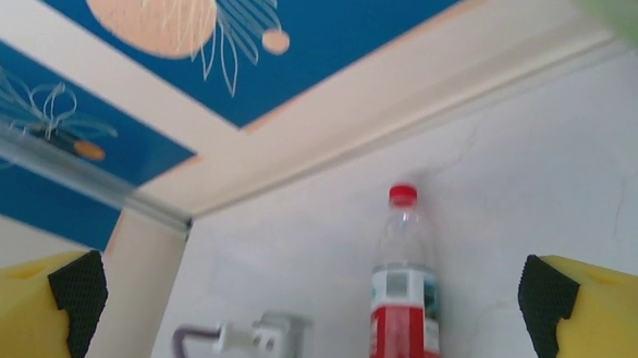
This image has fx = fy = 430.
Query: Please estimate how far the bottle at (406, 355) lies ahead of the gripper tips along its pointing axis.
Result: 17.0 centimetres
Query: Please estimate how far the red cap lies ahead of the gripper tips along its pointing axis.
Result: 32.5 centimetres
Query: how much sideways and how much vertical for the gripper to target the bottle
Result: right: 8.4 centimetres / down: 27.6 centimetres
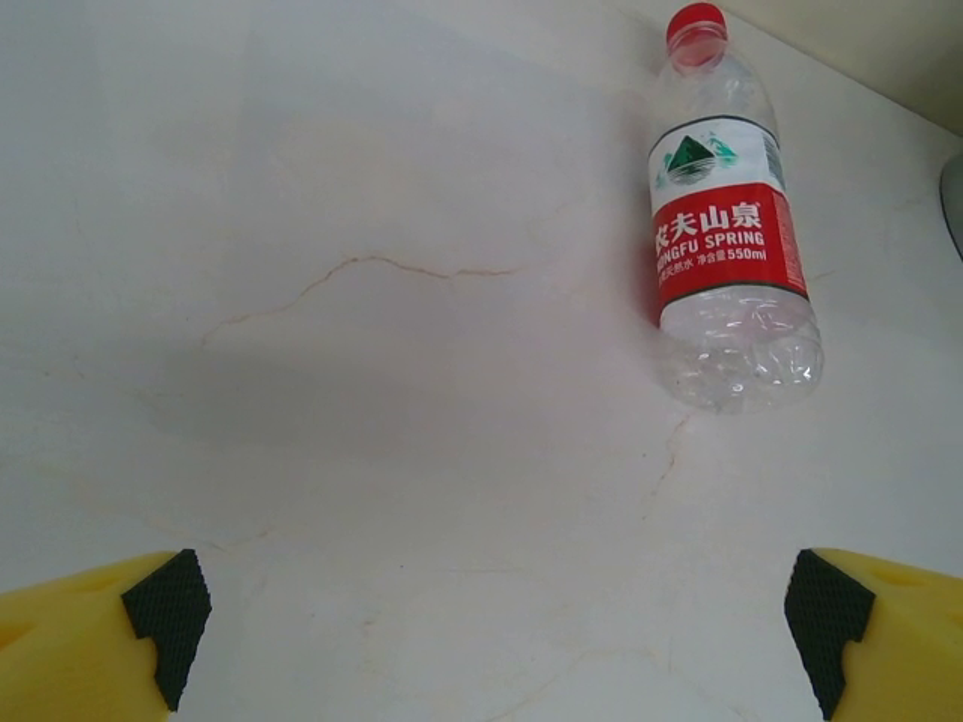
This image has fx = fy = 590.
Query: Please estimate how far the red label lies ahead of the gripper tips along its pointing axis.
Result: 17.8 centimetres
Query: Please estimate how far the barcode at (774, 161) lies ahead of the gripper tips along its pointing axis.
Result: 21.7 centimetres
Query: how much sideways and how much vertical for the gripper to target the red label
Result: right: 9.7 centimetres / up: 1.1 centimetres
